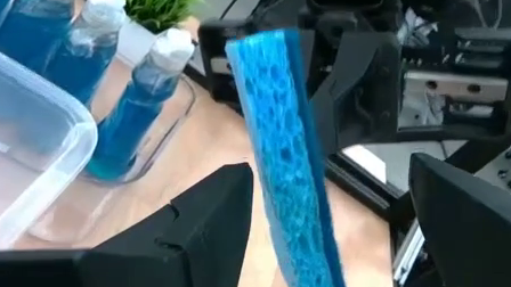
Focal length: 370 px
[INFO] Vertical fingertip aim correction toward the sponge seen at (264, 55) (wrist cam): up
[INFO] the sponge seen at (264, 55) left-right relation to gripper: left
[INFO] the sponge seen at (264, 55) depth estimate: 4.0 inches
